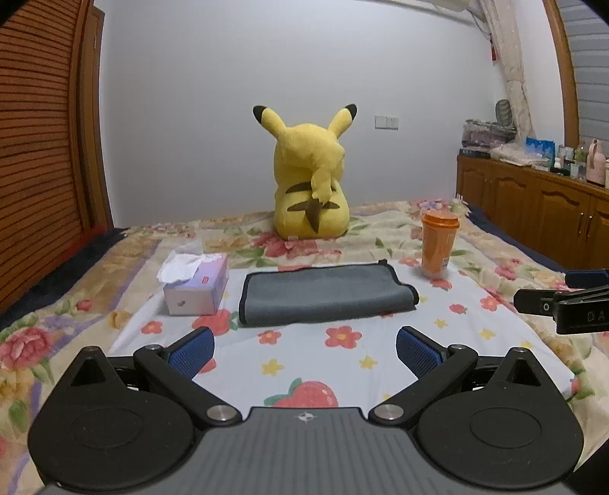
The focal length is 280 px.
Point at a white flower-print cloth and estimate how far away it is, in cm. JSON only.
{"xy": [312, 358], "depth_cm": 37.2}
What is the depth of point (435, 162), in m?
1.853
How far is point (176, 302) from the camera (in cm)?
45.6
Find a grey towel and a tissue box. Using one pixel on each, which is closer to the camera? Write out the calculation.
Grey towel: pixel (327, 293), depth: about 51.0 cm
Tissue box: pixel (196, 284), depth: about 45.6 cm
Compare the depths: 45.6 < 51.0
Closer to the camera: tissue box
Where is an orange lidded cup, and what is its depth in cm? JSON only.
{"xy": [437, 243], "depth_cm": 54.1}
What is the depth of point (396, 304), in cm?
46.2
